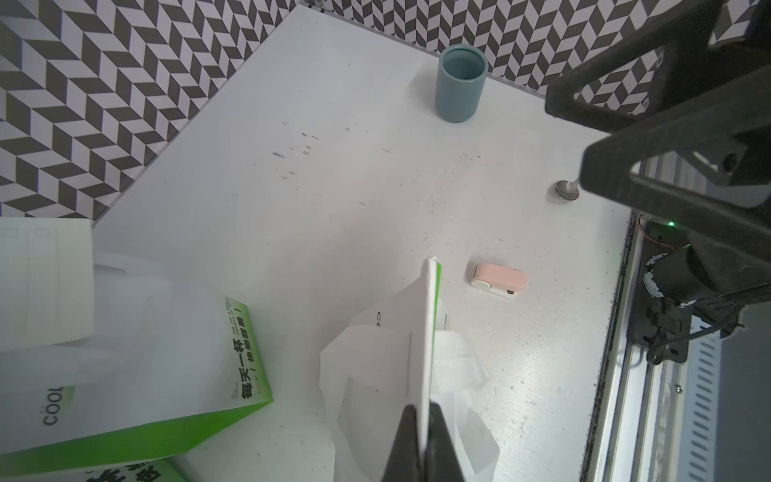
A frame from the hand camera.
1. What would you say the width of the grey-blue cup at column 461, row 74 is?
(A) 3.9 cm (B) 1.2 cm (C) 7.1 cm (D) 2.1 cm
C
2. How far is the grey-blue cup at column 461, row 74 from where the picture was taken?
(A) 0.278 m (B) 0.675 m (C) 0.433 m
C
